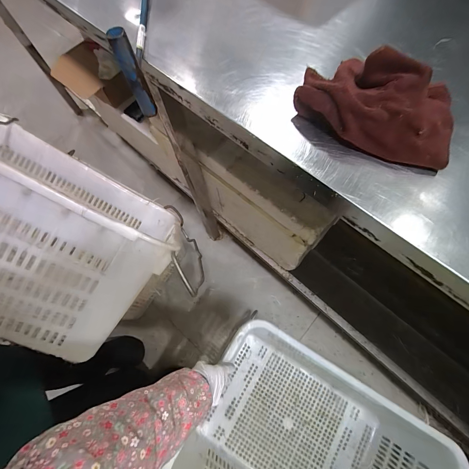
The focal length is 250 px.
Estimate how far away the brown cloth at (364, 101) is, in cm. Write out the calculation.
Endpoints: (306, 67), (451, 139)
True size ≈ 18.2 cm
Size in pixels = √((451 - 306)² + (139 - 67)²) = 162 px
Depth = focal length × true size / size in pixels = 250 × 18.2 / 162 = 28.1 cm
